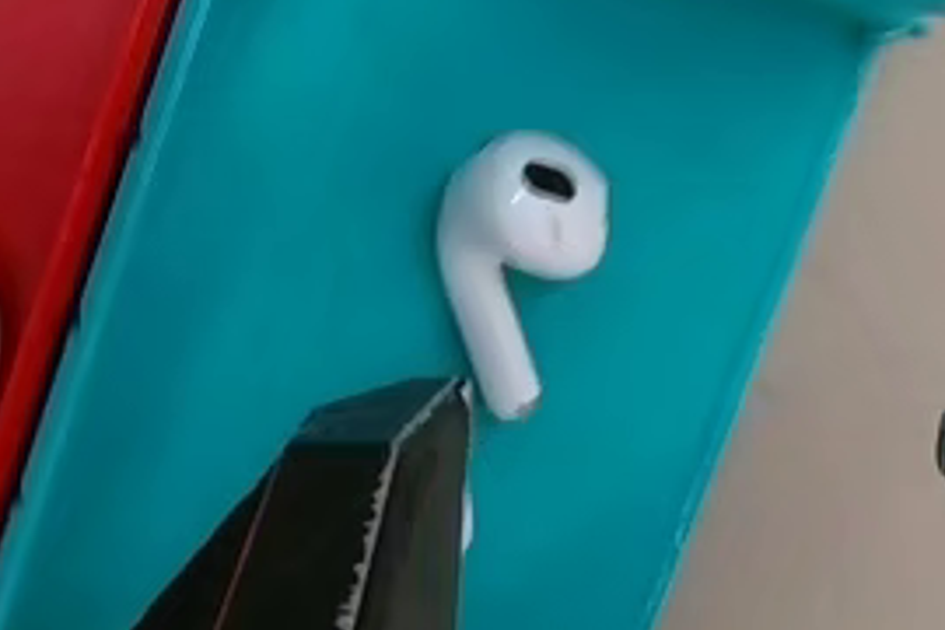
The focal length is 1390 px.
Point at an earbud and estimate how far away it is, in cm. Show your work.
Pixel: (519, 239)
Edges: (466, 354), (559, 143)
Size in pixels = √((559 - 466)² + (354 - 143)²) = 231 px
Real size ≈ 2.5 cm
Depth = focal length · real size / size in pixels = 1390 · 2.5 / 231 = 15.0 cm
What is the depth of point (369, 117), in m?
0.14
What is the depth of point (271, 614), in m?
0.07
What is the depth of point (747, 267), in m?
0.16
